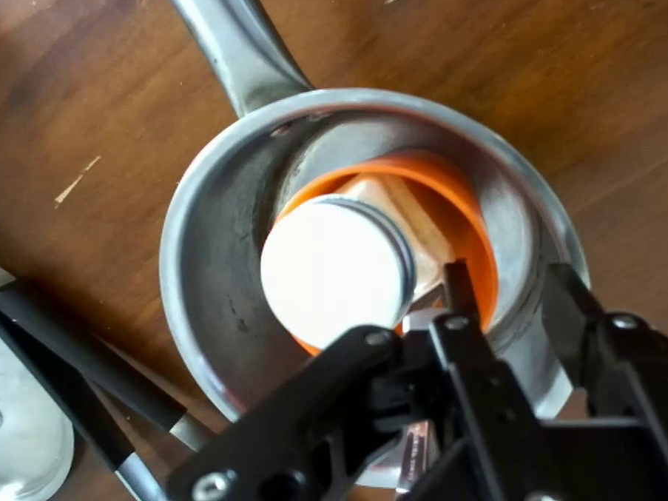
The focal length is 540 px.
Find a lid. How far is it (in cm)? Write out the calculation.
Position in the image: (336, 265)
Endpoints: (263, 289), (408, 247)
Apparent size = √((408 - 263)² + (289 - 247)²) = 151 px
Physical size ≈ 4.5 cm
Depth = focal length × physical size / apparent size = 540 × 4.5 / 151 = 16.1 cm
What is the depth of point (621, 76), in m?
0.225
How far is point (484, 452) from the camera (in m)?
0.079
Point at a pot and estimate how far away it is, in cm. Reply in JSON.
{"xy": [336, 126], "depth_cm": 24.4}
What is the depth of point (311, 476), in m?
0.085
